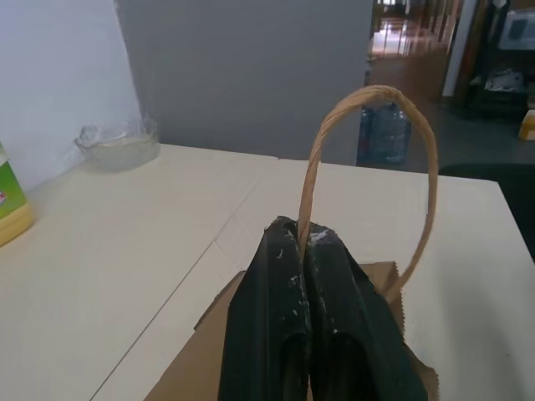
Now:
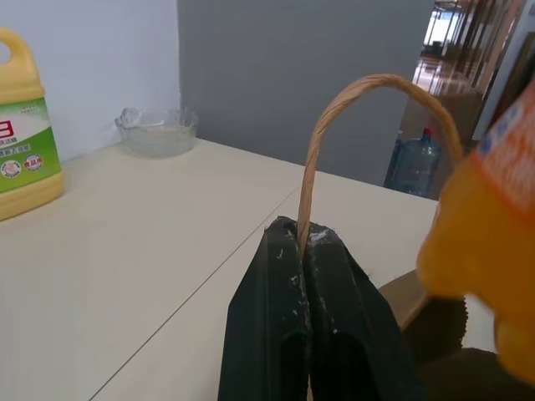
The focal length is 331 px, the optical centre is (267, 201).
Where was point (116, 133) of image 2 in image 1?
[78, 153]
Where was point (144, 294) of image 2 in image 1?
[120, 311]
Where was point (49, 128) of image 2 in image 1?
[7, 162]
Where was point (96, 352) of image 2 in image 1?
[79, 375]
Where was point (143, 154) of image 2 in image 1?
[108, 170]
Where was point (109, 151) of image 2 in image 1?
[75, 172]
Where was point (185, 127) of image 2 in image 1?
[147, 135]
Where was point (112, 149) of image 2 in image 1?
[77, 169]
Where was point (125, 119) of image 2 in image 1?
[86, 138]
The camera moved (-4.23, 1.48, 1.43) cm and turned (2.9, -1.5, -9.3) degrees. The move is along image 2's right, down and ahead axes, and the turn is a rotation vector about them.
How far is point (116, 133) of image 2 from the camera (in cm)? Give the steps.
In image 1: (78, 153)
Lens distortion: small
Corrected for the turn = (78, 153) rotated by (-2.9, 1.5, 9.3) degrees = (99, 142)
Parallax in x = 99 - 116 = -17 px
Pixels from centre = 99 - 267 = -168 px
Depth = (focal length * move right - pixels from centre * move ahead) / parallax = (331 * (-4.23) - (-168) * 1.43) / (-17) = (-1400.13 - (-240.24)) / (-17) = -1159.89 / (-17) = 68.2 cm
